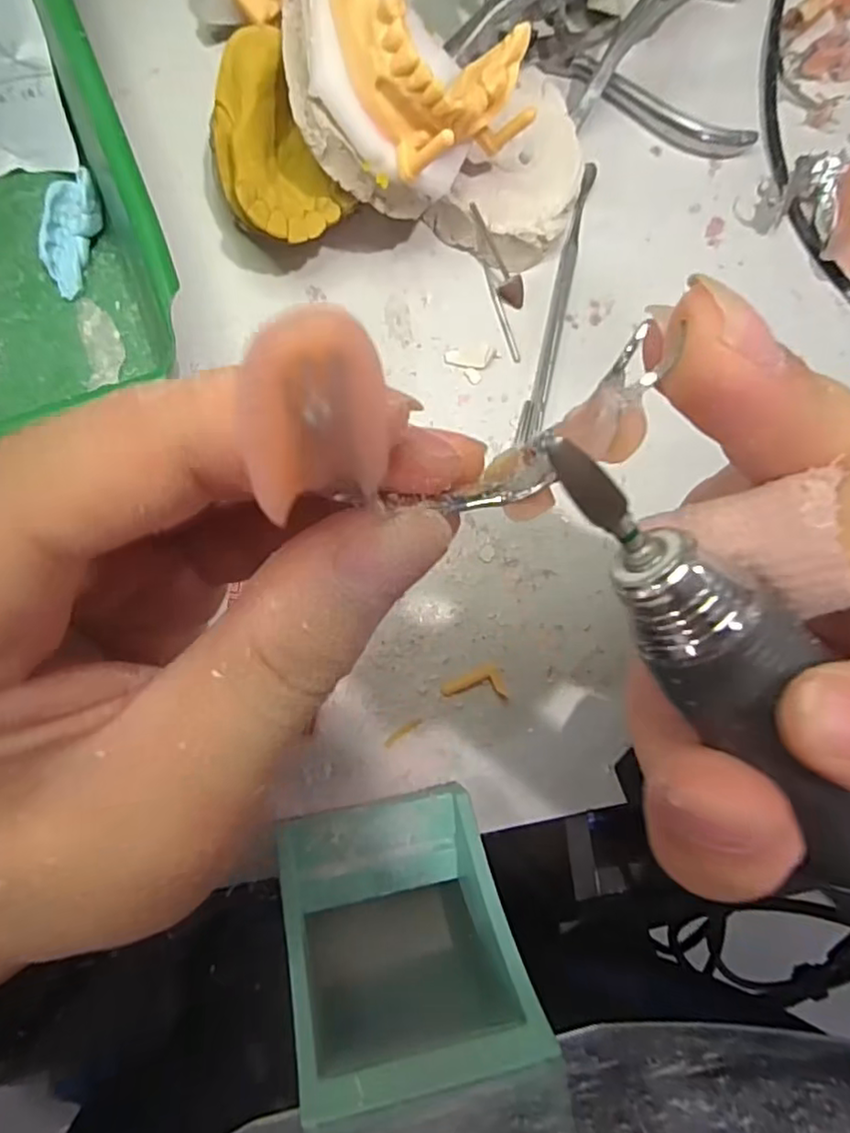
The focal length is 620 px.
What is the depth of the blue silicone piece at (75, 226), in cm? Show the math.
Opposite edges: (83, 166), (61, 298)
True size ≈ 5.0 cm
Apparent size = √((83 − 61)² + (298 − 166)²) = 134 px
Depth = focal length × true size ÷ apparent size = 620 × 5.0 ÷ 134 = 23.1 cm
